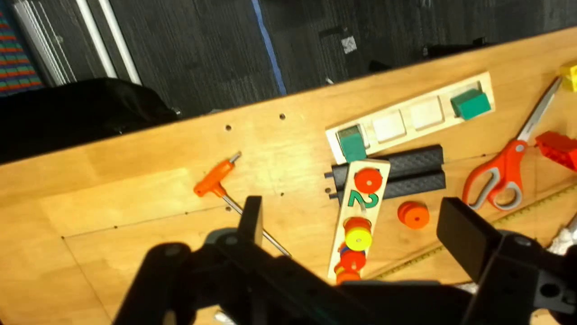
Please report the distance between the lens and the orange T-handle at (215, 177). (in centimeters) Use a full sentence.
Measured from the camera, the orange T-handle at (215, 177) is 48.7 cm away.
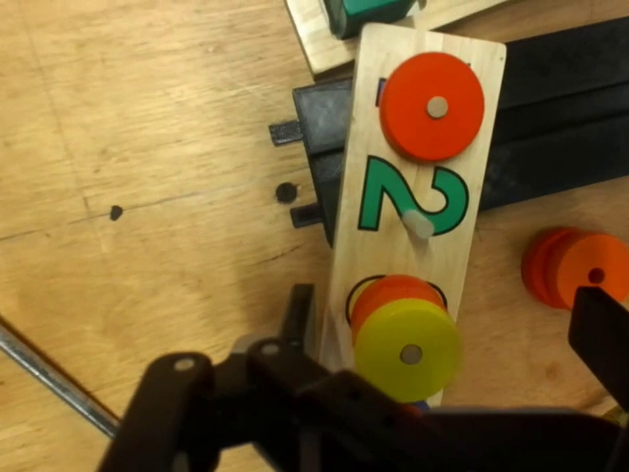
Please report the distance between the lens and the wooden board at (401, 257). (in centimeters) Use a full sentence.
Measured from the camera, the wooden board at (401, 257) is 18.3 cm away.
